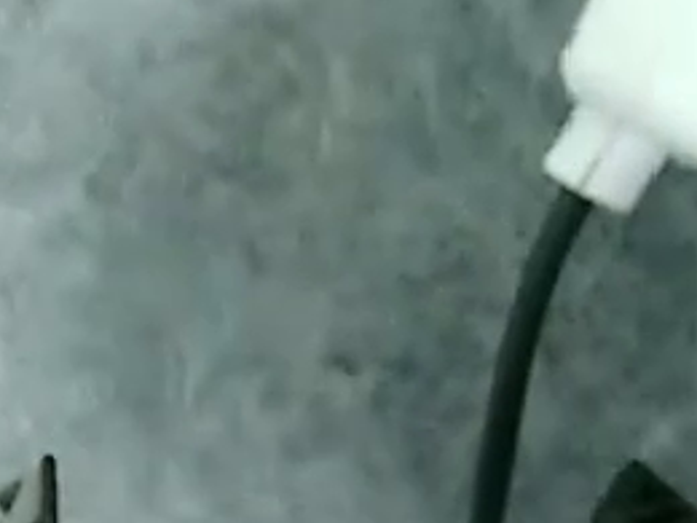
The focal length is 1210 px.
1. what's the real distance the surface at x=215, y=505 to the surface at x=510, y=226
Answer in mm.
51mm
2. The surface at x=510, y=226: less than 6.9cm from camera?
No
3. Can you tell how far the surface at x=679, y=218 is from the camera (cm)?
14.3cm
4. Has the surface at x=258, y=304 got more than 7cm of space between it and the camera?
Yes
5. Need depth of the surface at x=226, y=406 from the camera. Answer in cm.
15.5cm
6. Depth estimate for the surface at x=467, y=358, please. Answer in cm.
14.7cm
